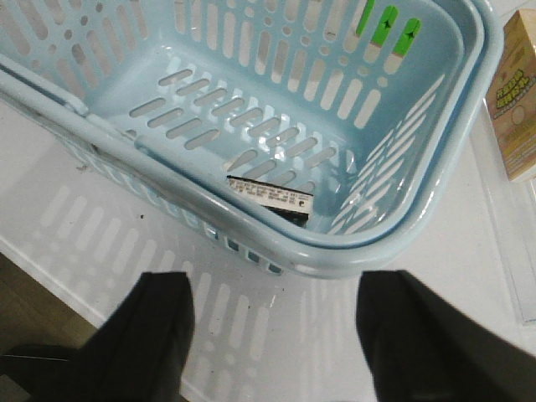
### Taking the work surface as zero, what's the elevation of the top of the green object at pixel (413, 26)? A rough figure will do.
0.15 m

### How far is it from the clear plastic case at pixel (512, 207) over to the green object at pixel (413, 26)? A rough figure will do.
0.23 m

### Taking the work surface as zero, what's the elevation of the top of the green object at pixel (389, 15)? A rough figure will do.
0.15 m

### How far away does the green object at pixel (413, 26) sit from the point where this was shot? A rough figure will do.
0.30 m

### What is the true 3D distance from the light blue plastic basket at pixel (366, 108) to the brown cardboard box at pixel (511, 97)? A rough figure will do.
0.17 m

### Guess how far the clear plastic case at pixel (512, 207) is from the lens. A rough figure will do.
0.42 m

